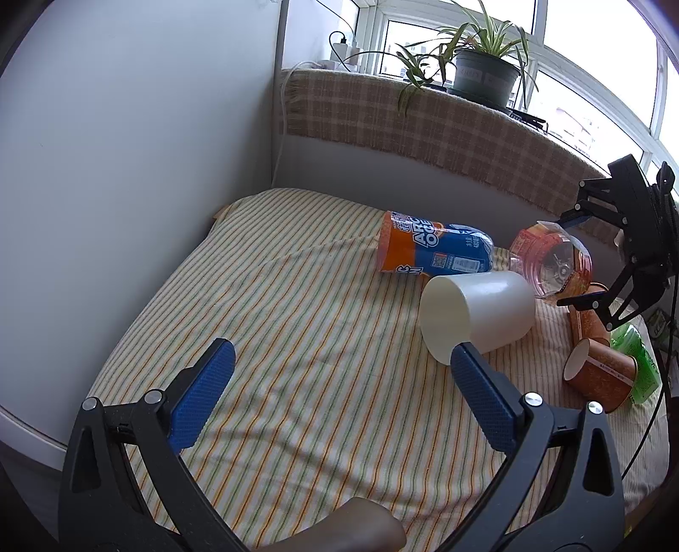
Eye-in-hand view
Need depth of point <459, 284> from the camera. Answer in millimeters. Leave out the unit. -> 178
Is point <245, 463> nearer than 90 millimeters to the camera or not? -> no
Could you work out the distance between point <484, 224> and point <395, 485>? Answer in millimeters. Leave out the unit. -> 449
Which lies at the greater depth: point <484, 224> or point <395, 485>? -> point <484, 224>
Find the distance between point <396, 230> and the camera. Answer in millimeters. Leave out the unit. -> 240
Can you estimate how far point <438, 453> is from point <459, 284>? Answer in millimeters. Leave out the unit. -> 128
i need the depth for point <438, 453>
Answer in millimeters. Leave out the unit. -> 147
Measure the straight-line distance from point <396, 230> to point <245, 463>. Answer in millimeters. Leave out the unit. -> 229
